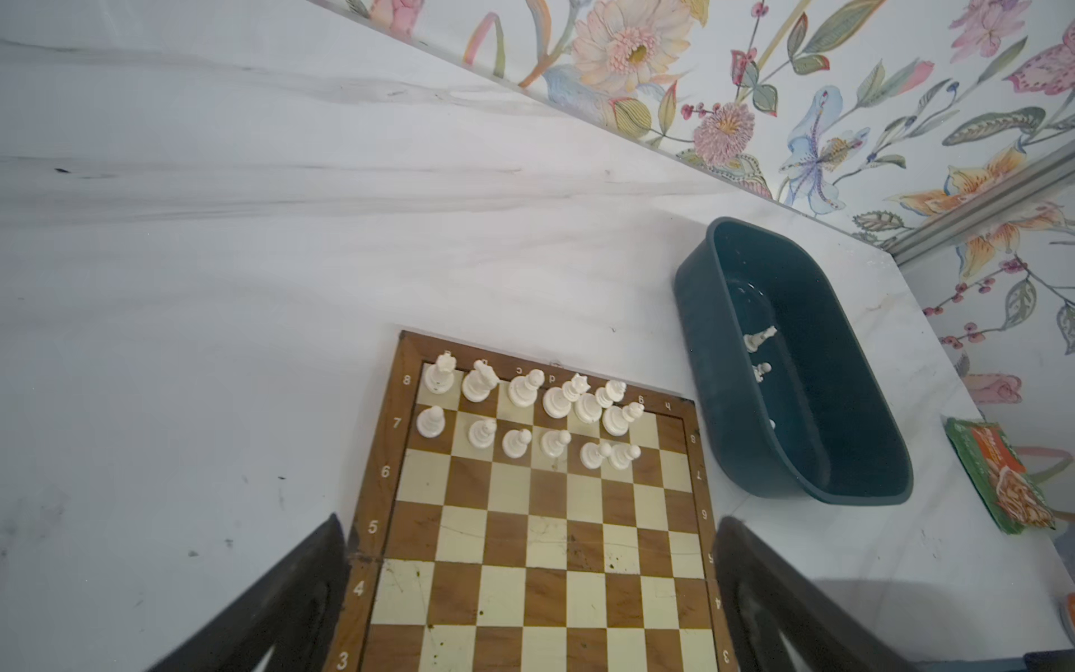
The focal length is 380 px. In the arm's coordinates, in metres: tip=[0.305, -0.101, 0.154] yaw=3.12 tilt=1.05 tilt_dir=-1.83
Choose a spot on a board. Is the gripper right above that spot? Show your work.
Board: pixel (541, 552)
Spot straight below the gripper: (434, 557)
Offset right in the picture ~ 0.060 m
Offset up in the picture ~ 0.001 m
Picture right, in the arm's axes = (cos(yaw), sin(yaw)) = (cos(3.12), sin(3.12)) = (-1.000, 0.022)
Picture up, in the arm's axes = (-sin(yaw), cos(yaw)) = (-0.022, -1.000)
Move = offset right * picture right + offset up * picture up = 0.060 * (-1.000, 0.022) + 0.001 * (-0.022, -1.000) = (-0.060, 0.000) m
Goal = tip + move = (0.305, -0.101) + (-0.060, 0.000) = (0.245, -0.101) m
Length of the move = sqrt((-0.060)**2 + 0.000**2) = 0.060 m
Lined up (within 0.02 m)? 0.060 >= 0.02, so no
